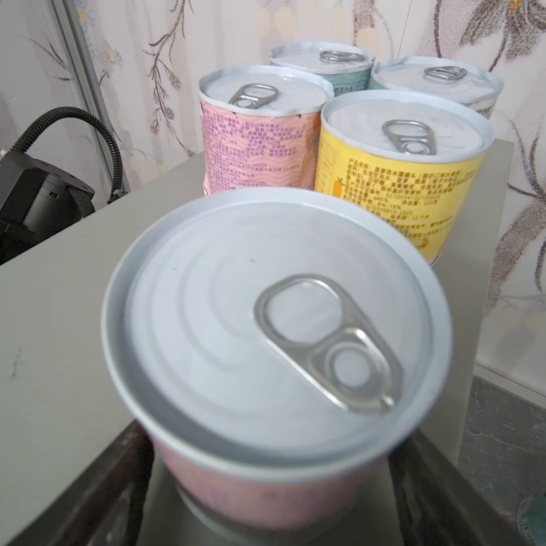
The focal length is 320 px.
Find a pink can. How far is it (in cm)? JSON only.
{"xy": [261, 102], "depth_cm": 16.0}
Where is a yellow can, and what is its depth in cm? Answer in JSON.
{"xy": [403, 145], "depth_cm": 13.0}
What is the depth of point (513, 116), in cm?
35.7
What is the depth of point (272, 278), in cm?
7.8
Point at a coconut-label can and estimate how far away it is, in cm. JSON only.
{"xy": [456, 81], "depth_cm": 19.3}
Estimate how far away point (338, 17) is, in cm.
39.4
